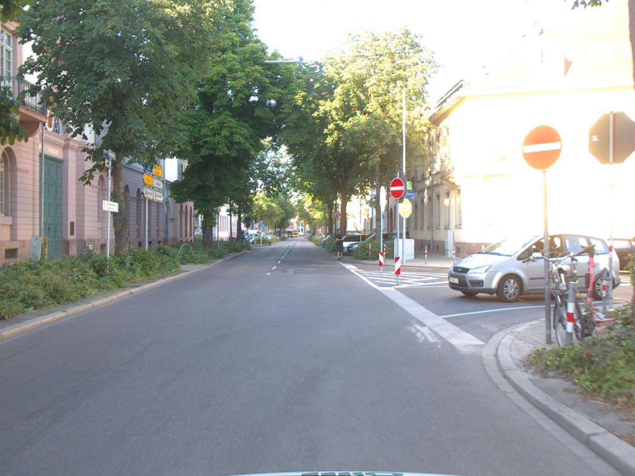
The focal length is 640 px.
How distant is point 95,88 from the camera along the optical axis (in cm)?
1781

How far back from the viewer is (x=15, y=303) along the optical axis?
471 inches

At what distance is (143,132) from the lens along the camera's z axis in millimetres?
18689

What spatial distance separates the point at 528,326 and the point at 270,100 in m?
29.4

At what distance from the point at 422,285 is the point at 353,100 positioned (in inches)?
705

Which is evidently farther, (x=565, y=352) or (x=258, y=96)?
(x=258, y=96)

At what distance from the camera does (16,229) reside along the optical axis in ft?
80.1

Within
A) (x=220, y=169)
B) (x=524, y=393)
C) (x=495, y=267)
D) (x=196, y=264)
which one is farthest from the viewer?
(x=220, y=169)

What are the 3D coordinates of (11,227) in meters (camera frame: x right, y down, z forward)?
(-11.62, -0.37, 24.37)

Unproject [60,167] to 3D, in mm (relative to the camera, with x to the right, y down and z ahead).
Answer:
(-12336, -3237, 30781)

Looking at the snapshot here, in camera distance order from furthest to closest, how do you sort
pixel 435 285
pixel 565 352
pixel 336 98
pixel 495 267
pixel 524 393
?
pixel 336 98, pixel 435 285, pixel 495 267, pixel 565 352, pixel 524 393

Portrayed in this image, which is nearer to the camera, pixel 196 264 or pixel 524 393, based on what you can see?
pixel 524 393

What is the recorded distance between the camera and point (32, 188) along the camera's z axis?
2580 centimetres

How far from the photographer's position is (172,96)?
22.4 meters

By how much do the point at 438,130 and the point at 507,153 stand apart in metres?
8.03

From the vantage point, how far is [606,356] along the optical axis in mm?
6124

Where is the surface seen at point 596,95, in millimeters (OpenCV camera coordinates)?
(13777, -6740, 31574)

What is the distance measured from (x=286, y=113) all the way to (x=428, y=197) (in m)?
13.7

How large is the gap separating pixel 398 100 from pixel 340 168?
43.1ft

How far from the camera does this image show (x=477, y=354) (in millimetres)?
7916

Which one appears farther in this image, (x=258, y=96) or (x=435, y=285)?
(x=258, y=96)

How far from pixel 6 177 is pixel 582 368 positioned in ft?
76.3

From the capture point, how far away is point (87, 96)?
17762 mm
